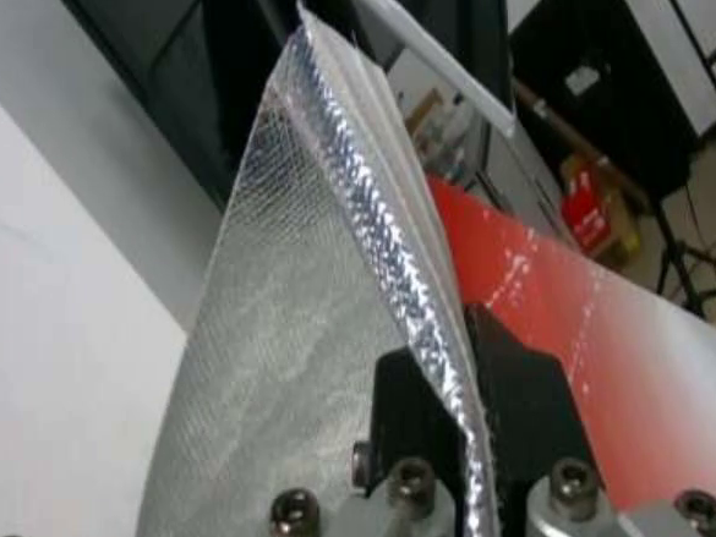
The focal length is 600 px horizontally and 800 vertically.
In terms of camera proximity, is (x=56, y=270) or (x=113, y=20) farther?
(x=56, y=270)

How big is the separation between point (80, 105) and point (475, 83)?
67.4cm

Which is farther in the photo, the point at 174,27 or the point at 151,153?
the point at 151,153

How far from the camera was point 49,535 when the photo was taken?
1.06 metres

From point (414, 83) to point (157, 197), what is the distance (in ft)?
5.33

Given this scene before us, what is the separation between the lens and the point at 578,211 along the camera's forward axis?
7.826 feet

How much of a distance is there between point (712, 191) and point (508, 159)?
0.84 meters

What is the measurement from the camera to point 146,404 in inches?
35.43

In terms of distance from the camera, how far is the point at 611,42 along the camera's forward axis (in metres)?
2.39

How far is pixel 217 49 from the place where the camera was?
0.84 metres

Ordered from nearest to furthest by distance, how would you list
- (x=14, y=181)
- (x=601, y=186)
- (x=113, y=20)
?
(x=113, y=20) < (x=14, y=181) < (x=601, y=186)

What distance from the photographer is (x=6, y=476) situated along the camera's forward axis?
1.05 m

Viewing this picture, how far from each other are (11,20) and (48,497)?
22.63 inches

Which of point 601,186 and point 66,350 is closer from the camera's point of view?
point 66,350

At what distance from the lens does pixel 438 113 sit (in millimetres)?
2249

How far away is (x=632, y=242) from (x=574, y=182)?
1.071ft

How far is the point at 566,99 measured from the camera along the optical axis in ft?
8.27

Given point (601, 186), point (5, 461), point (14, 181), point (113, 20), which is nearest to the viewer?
point (113, 20)

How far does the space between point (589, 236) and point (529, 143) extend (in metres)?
0.44

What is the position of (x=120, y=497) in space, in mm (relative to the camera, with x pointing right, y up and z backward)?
(-386, -282, -983)

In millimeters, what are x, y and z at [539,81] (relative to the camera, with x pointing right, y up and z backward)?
(781, 602, -2522)

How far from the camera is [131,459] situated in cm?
94.6

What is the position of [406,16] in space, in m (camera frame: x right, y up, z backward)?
(0.092, 0.346, -1.103)
